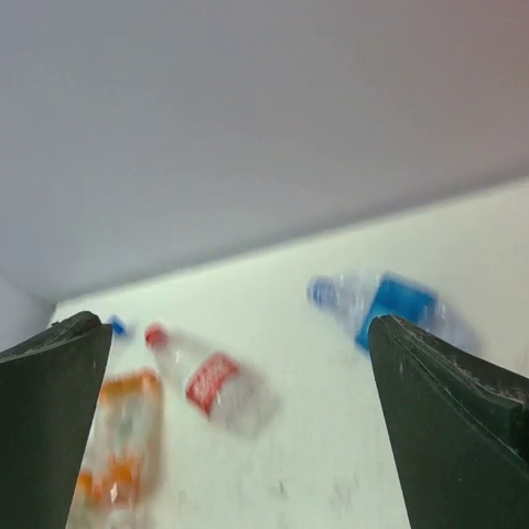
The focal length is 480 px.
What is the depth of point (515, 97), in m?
0.513
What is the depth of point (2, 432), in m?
0.085
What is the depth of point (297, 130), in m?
0.579
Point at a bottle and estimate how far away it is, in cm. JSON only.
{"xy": [217, 382], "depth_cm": 55.7}
